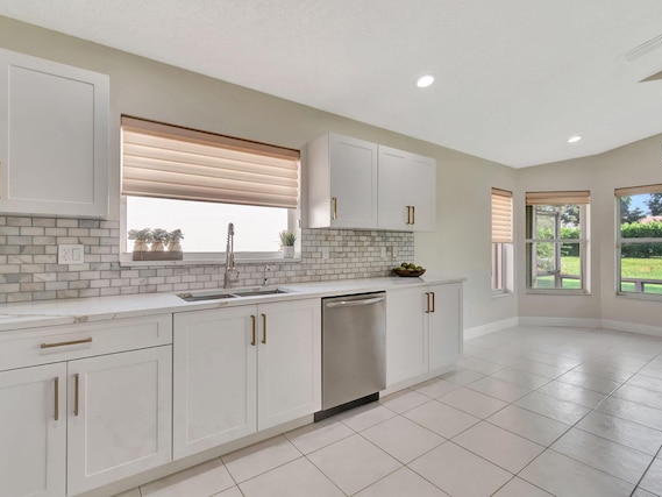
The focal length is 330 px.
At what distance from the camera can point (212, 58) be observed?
233 cm

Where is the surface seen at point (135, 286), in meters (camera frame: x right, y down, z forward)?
(-1.32, 0.26, 2.22)

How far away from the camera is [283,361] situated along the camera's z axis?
218cm

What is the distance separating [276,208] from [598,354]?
411 cm

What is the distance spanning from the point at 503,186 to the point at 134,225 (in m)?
4.99

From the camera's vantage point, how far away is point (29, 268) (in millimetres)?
1899

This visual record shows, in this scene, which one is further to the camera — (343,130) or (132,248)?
(343,130)

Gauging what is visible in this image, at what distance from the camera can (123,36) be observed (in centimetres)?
209

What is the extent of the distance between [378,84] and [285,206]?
1328 millimetres

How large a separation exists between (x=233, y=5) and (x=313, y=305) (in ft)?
6.30

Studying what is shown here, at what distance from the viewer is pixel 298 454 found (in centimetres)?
203

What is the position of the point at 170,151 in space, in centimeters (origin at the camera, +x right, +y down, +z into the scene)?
(-119, -72, 244)

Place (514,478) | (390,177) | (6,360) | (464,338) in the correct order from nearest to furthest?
(6,360), (514,478), (390,177), (464,338)

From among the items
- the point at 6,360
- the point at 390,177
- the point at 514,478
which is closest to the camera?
the point at 6,360

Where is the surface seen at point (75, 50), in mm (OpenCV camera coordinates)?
(-1617, -1251, 2074)

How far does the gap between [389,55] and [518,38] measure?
0.97m

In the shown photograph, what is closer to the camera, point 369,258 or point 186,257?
point 186,257

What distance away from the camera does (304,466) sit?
1.92 m

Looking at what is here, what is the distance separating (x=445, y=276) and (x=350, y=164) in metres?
1.70

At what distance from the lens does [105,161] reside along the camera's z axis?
1868 millimetres

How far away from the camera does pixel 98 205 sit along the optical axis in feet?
6.09

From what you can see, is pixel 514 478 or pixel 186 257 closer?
pixel 514 478

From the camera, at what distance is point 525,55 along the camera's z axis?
260 centimetres
